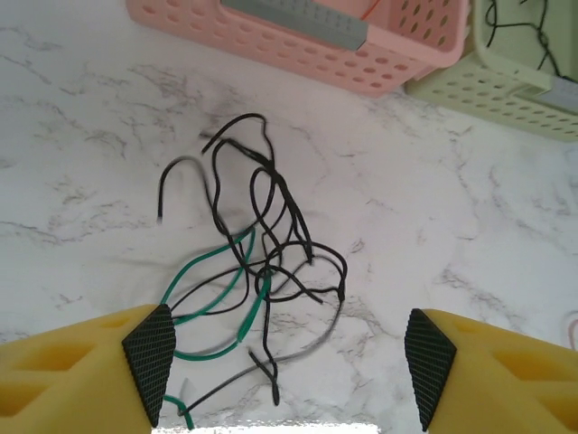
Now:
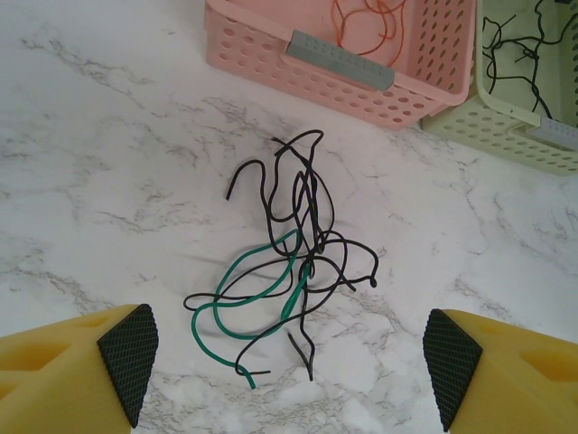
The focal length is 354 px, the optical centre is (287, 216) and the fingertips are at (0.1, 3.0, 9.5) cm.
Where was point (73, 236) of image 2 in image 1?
out of view
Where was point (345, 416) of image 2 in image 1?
out of view
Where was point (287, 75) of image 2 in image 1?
[233, 32]
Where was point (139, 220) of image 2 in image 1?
[55, 228]
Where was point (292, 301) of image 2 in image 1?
[251, 313]
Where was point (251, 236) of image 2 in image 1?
[200, 238]
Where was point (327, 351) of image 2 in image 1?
[295, 364]
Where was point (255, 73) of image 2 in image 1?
[192, 31]
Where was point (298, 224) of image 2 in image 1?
[257, 218]
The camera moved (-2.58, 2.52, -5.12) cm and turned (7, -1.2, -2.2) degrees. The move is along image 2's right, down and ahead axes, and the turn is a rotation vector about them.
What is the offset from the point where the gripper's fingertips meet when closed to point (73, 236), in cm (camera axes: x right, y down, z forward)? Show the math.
Same point in image 1: out of view, so can't triangulate
Depth by eye ~ 24.9 cm
Right of the camera = (x - centre x) * depth / focal length = (73 - 287) * 24.9 / 354 = -15.1 cm
Down from the camera = (y - centre y) * depth / focal length = (236 - 216) * 24.9 / 354 = 1.4 cm
From the fingertips = (right, down, depth) - fingertips = (-15.1, 1.4, 24.9) - (0.1, 3.0, 9.5) = (-15.2, -1.6, 15.4) cm
If I closed now, would that point be between the fingertips? no
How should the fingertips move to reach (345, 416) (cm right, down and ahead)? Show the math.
Same point in image 1: out of view, so can't triangulate
Depth by eye ~ 27.7 cm
Right of the camera ~ 4.6 cm
Down from the camera ~ 15.8 cm
From the fingertips = (right, down, depth) - fingertips = (4.6, 15.8, 27.7) - (0.1, 3.0, 9.5) = (4.5, 12.8, 18.2) cm
If I closed now, would that point be between the fingertips? no
